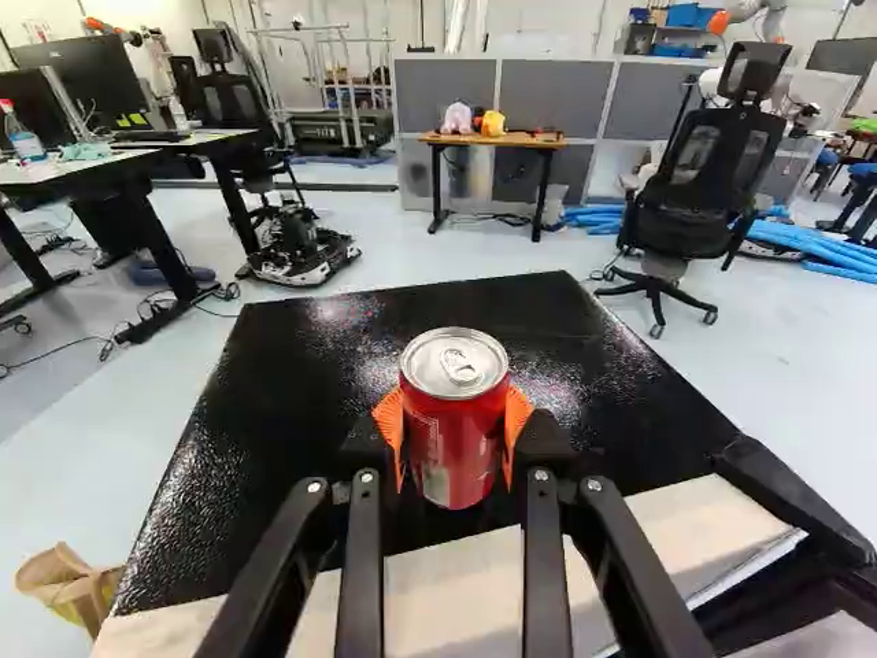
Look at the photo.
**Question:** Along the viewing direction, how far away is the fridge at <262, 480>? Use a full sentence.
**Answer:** In camera coordinates, the fridge at <262, 480> has a depth of 24.0 centimeters.

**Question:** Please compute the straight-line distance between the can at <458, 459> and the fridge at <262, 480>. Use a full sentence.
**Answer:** A straight line from the can at <458, 459> to the fridge at <262, 480> would be 16.3 centimeters long.

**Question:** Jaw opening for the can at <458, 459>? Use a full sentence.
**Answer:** A gripper closing on the can at <458, 459> needs an opening of about 4.9 centimeters.

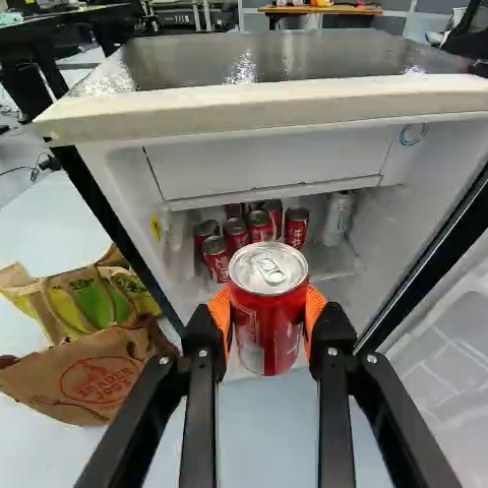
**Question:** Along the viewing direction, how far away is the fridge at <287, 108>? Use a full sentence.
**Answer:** In camera coordinates, the fridge at <287, 108> has a depth of 20.1 centimeters.

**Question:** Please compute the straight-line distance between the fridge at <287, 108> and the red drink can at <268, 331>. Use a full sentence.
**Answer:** A straight line from the fridge at <287, 108> to the red drink can at <268, 331> would be 17.9 centimeters long.

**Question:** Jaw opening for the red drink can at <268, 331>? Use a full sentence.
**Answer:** A gripper closing on the red drink can at <268, 331> needs an opening of about 5.0 centimeters.

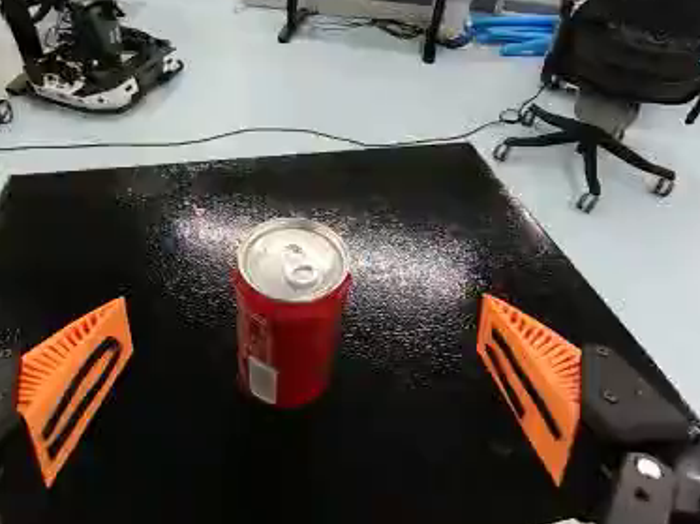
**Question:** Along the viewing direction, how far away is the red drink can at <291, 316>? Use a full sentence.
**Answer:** In camera coordinates, the red drink can at <291, 316> has a depth of 20.7 centimeters.

